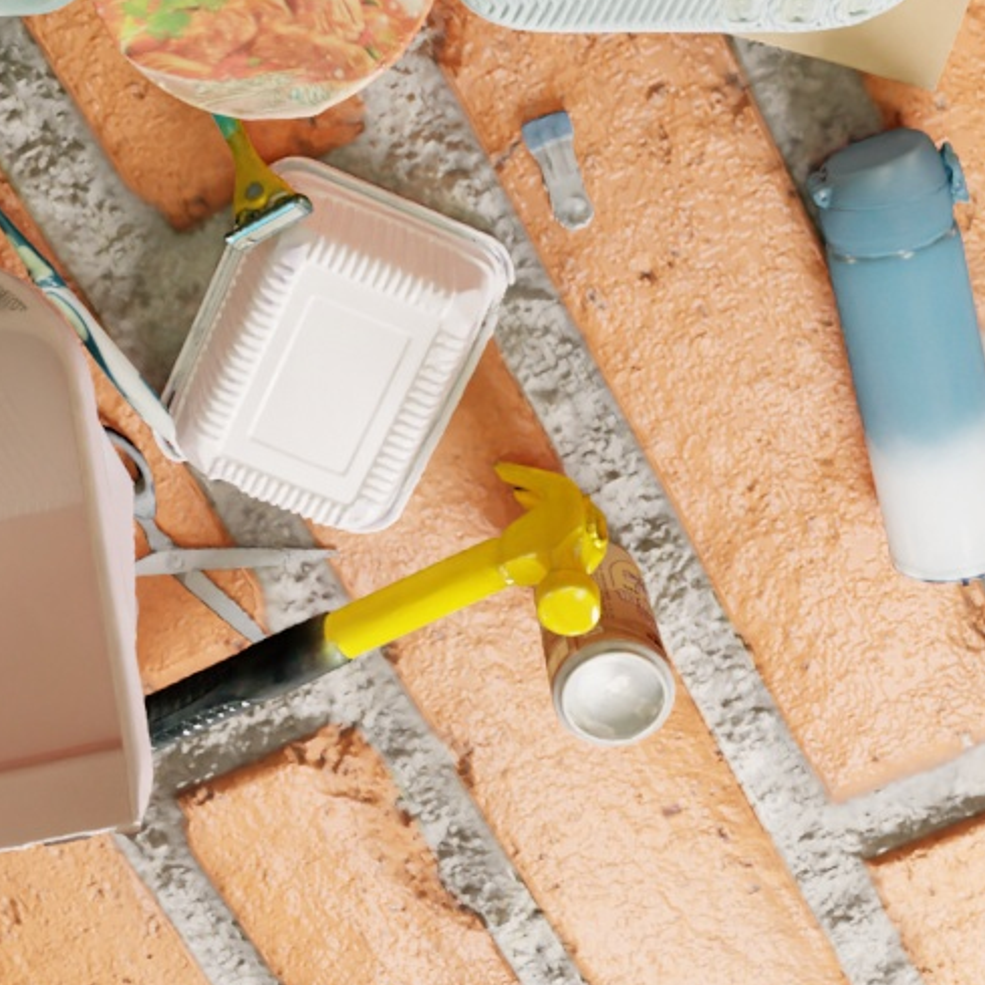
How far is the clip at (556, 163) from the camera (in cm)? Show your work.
Endpoints: (541, 115), (579, 229)
True span ~ 5.7 cm
Span in the image = sqrt((579 - 541)**2 + (229 - 115)**2) = 120 px
Focal length ~ 1850 px
Depth = focal length * true span / span in the image = 1850 * 5.7 / 120 = 87.9 cm
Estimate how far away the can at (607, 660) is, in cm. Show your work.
Endpoints: (603, 558), (659, 728)
True span ~ 8.8 cm
Span in the image = sqrt((659 - 603)**2 + (728 - 558)**2) = 179 px
Depth = focal length * true span / span in the image = 1850 * 8.8 / 179 = 90.9 cm
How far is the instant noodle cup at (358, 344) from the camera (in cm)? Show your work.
Endpoints: (397, 194), (264, 502)
True span ~ 16.3 cm
Span in the image = sqrt((397 - 264)**2 + (502 - 194)**2) = 335 px
Depth = focal length * true span / span in the image = 1850 * 16.3 / 335 = 90.0 cm
